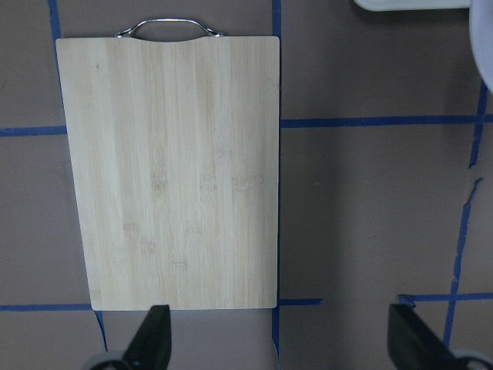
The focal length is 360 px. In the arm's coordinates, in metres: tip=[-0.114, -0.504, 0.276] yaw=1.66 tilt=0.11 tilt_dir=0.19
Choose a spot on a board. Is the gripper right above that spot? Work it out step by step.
Board: pixel (173, 121)
Going straight down, the gripper lands at: (257, 184)
Gap right in the picture ≈ -0.094 m
Gap up in the picture ≈ 0.077 m
Picture right, in the arm's axes = (cos(yaw), sin(yaw)) = (cos(1.66), sin(1.66)) = (-0.089, 0.996)
Picture up, in the arm's axes = (-sin(yaw), cos(yaw)) = (-0.996, -0.089)
Move = gap right × picture right + gap up × picture up = -0.094 × (-0.089, 0.996) + 0.077 × (-0.996, -0.089) = (-0.068, -0.100) m
Goal = tip + move = (-0.114, -0.504) + (-0.068, -0.100) = (-0.182, -0.604) m
Distance to move = √((-0.068)² + (-0.100)²) = 0.121 m
Lined up (within 0.02 m)? 0.121 ≥ 0.02, so no
